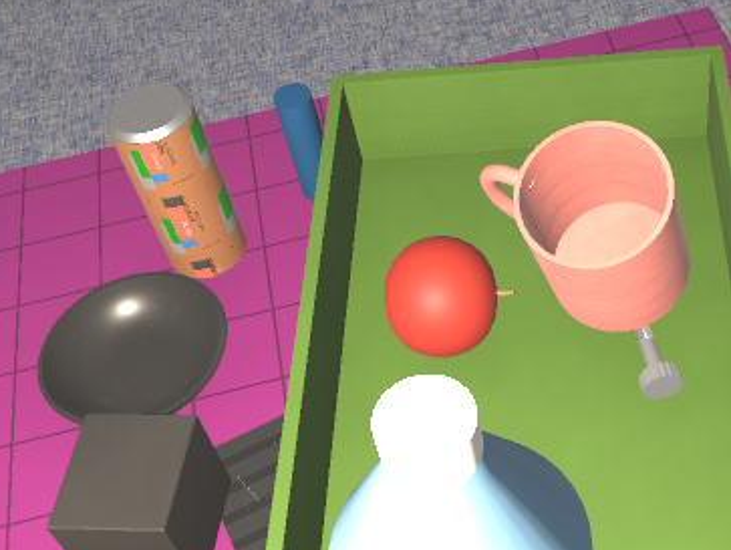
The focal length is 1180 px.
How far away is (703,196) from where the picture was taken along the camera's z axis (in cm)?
76.9

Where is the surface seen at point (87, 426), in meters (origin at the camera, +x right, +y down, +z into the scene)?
(-0.149, 0.082, 0.657)

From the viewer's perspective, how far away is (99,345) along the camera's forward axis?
77.9 centimetres

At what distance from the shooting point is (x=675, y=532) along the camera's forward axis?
24.49 inches

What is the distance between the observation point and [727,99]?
72.2 centimetres

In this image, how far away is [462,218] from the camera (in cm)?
79.7

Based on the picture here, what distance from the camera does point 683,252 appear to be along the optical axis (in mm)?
660

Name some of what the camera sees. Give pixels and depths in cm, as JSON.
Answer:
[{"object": "bolt", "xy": [657, 371], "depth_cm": 66.1}, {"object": "cylinder", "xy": [301, 131], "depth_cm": 78.7}, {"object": "box", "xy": [141, 500], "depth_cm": 62.0}]

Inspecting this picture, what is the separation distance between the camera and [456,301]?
26.50 inches

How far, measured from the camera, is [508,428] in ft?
2.244

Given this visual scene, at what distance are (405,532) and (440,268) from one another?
1.117 ft

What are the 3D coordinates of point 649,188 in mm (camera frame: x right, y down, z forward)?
(166, -51, 681)
